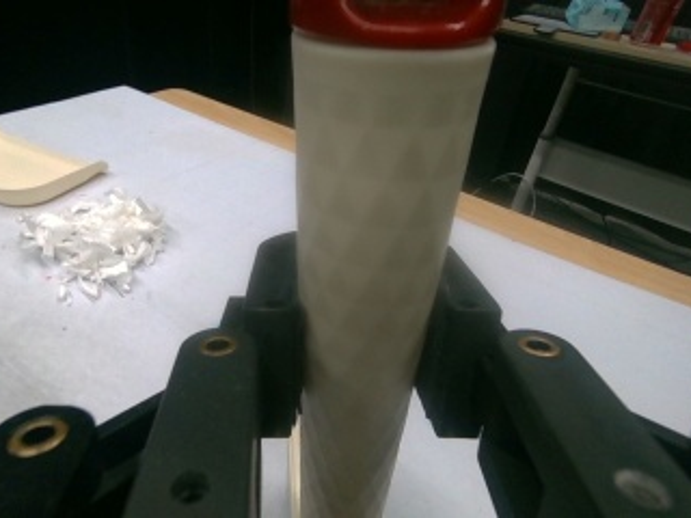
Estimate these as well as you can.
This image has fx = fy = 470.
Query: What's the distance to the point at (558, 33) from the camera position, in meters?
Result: It's about 1.100 m away.
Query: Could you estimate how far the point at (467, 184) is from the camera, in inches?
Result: Maybe 75.7 in.
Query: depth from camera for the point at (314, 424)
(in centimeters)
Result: About 9.3 cm.
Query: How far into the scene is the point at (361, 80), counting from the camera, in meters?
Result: Looks like 0.057 m.
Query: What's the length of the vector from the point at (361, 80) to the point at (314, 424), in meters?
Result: My estimate is 0.066 m.
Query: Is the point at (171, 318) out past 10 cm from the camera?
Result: yes
